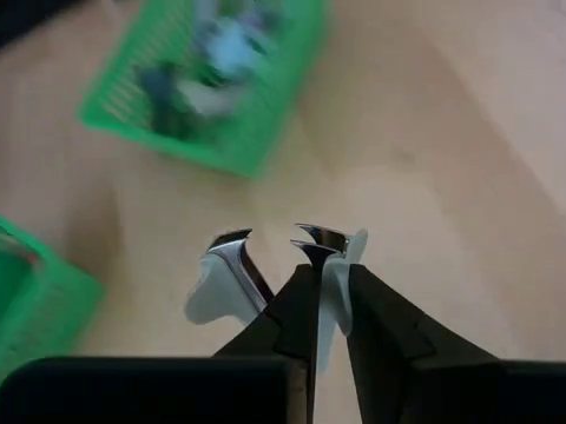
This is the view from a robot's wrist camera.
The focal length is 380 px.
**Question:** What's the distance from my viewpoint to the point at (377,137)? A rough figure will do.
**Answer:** Approximately 23 cm.

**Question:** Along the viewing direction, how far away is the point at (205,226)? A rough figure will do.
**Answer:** Approximately 25 cm.

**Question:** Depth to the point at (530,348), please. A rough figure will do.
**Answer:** Approximately 17 cm.

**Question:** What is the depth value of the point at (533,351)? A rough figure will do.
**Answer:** Approximately 17 cm.

